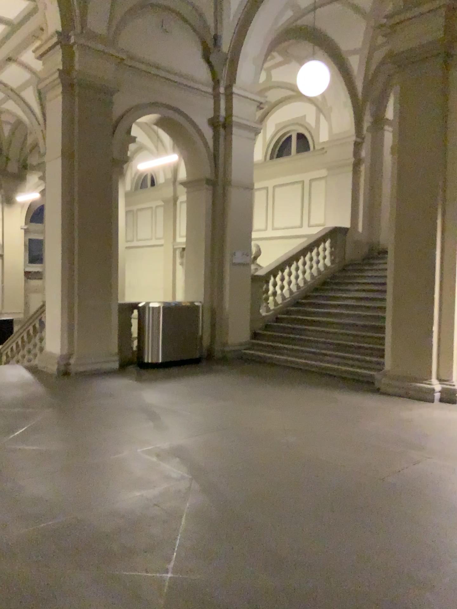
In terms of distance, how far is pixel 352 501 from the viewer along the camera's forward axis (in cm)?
318

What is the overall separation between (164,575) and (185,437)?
2.01 m

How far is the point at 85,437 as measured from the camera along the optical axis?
170 inches

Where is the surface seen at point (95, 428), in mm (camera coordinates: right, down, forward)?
(-1191, 1174, 4574)

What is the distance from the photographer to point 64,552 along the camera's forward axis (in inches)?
99.7

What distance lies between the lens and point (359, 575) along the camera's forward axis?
2.40m

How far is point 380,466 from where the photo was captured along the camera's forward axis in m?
3.79

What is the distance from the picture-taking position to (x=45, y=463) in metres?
3.71

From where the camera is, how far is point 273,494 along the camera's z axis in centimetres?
326

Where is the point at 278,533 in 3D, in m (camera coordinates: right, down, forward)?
(0.28, 1.28, 2.76)

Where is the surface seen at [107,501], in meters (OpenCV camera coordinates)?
(-0.74, 1.25, 3.11)

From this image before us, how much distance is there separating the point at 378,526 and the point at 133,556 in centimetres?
137

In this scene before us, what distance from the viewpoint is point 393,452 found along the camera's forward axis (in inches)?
161

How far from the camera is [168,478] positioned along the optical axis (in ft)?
11.5
